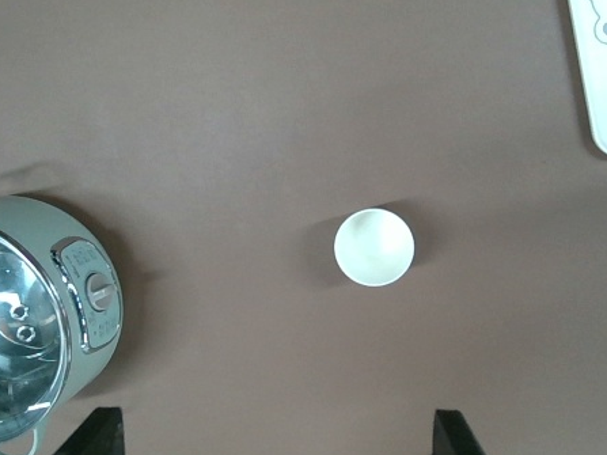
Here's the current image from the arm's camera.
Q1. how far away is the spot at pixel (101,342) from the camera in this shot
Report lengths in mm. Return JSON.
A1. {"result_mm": 559}

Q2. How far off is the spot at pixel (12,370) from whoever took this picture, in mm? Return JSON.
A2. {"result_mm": 558}

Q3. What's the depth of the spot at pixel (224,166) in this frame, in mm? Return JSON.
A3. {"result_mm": 600}

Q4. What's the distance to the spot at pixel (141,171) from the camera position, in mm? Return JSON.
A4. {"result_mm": 611}

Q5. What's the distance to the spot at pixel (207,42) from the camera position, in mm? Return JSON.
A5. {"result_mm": 579}

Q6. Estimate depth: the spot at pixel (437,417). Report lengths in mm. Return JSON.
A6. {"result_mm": 144}

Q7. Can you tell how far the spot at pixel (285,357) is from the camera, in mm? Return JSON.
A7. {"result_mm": 631}

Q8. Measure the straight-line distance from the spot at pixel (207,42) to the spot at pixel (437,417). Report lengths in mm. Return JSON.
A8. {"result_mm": 523}

